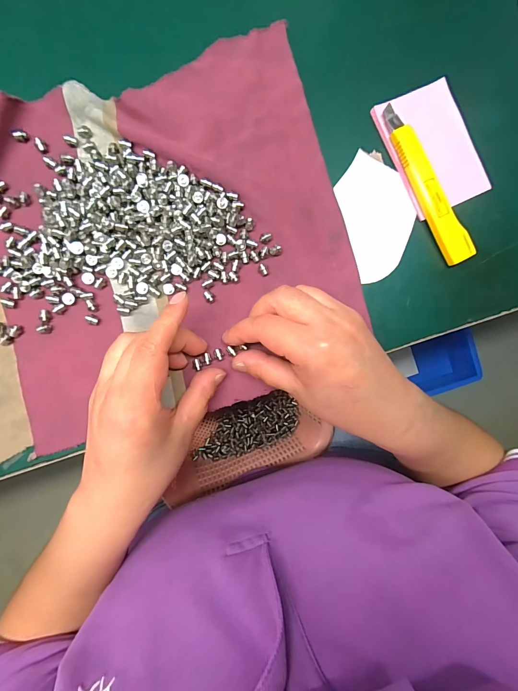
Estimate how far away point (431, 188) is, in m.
0.25
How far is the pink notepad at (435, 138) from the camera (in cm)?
26.6
